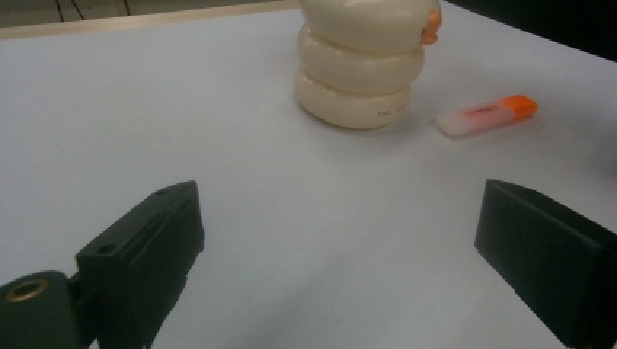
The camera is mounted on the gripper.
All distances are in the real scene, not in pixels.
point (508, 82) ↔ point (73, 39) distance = 47.5 centimeters.
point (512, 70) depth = 39.4 centimeters.
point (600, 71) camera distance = 42.4 centimeters.
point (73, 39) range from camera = 31.6 centimeters.
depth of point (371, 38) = 20.5 centimeters.
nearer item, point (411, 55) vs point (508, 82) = Point (411, 55).
